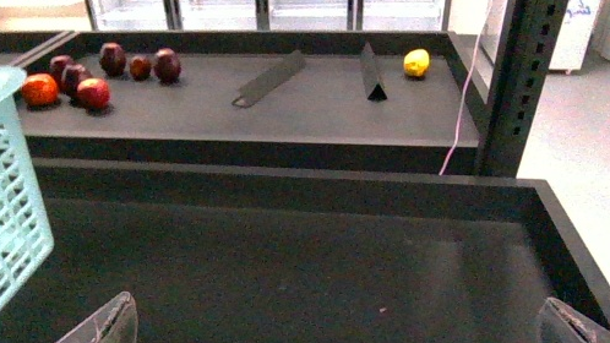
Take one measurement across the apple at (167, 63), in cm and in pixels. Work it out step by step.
True size: about 9.7 cm
Edges: (167, 48), (167, 83)
Size in the image = 83 - 48 = 35 px
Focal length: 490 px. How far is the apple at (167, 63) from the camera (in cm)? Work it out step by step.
Distance = focal length * true size / size in the image = 490 * 9.7 / 35 = 135.8 cm
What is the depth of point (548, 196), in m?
0.734
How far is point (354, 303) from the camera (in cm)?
64.6
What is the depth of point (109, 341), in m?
0.085
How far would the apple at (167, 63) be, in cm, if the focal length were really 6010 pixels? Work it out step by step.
Distance = focal length * true size / size in the image = 6010 * 9.7 / 35 = 1665.6 cm
